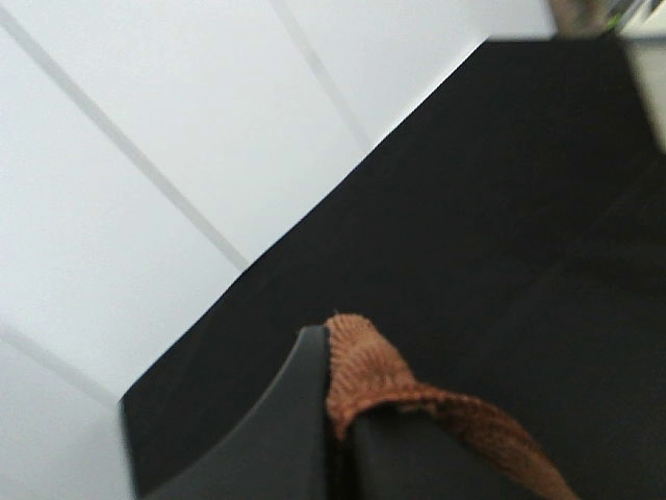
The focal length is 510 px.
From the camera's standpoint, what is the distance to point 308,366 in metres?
0.096

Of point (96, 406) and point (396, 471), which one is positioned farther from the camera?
point (96, 406)

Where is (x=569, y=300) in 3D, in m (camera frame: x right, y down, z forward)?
(0.320, 0.098, 0.693)

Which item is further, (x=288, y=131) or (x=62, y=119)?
(x=288, y=131)

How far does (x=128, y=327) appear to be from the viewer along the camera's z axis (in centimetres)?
106.0

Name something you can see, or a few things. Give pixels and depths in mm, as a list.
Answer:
- black table cloth (500, 230): 843 mm
- white wall (157, 156): 978 mm
- towel (366, 369): 94 mm

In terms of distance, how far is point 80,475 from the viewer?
107.9cm

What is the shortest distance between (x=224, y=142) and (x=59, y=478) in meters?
0.775

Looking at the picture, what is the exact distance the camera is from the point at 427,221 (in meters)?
0.959

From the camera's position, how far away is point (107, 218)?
0.968m

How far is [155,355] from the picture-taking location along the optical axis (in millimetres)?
1108

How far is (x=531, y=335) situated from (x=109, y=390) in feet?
2.778

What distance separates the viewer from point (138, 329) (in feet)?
3.523

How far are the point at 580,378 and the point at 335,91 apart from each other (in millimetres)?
766

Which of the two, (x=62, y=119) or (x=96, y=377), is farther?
(x=96, y=377)

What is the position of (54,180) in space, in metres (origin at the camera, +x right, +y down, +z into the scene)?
(-0.480, -0.081, 0.900)

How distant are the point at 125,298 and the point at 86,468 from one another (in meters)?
0.366

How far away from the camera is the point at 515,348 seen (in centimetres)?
69.1
